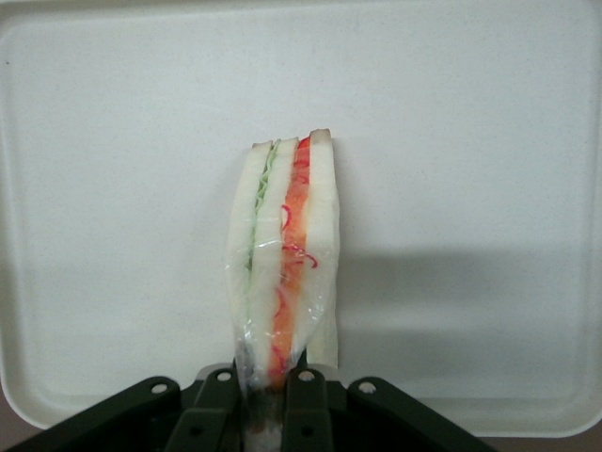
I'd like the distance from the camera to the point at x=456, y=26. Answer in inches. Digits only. 8.2
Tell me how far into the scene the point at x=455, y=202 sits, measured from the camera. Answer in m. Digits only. 0.218
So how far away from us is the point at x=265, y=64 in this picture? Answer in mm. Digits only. 217
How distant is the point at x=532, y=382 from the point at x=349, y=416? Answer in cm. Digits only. 18.2
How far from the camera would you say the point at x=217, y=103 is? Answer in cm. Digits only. 22.1
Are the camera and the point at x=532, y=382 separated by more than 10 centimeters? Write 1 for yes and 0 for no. 1
